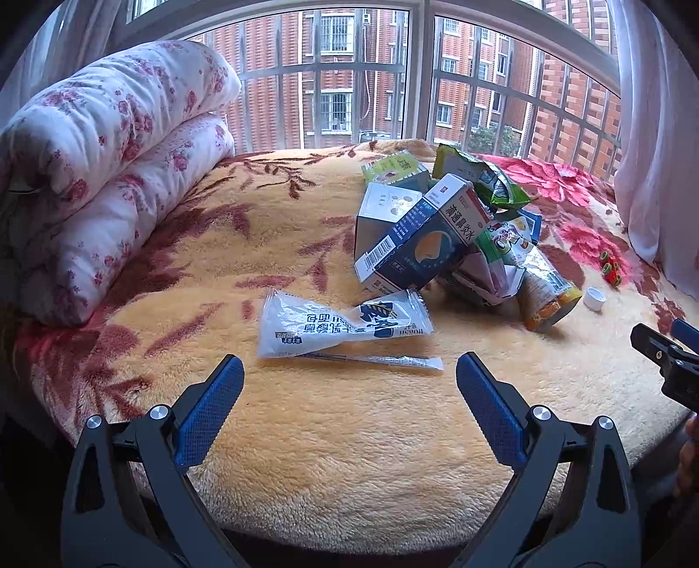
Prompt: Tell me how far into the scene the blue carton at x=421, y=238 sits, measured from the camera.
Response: ~20.0 cm.

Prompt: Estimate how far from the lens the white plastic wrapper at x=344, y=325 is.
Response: ~17.2 cm.

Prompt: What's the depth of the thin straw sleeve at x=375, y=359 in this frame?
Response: ~17.4 cm.

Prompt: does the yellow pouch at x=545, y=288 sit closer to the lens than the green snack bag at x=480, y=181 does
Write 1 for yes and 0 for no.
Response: 1

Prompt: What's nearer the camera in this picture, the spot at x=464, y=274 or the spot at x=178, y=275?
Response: The spot at x=464, y=274.

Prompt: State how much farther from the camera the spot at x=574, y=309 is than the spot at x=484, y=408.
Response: ~15.9 cm.

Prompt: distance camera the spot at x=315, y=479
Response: ~11.9 cm.

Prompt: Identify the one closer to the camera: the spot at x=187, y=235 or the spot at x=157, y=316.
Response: The spot at x=157, y=316.

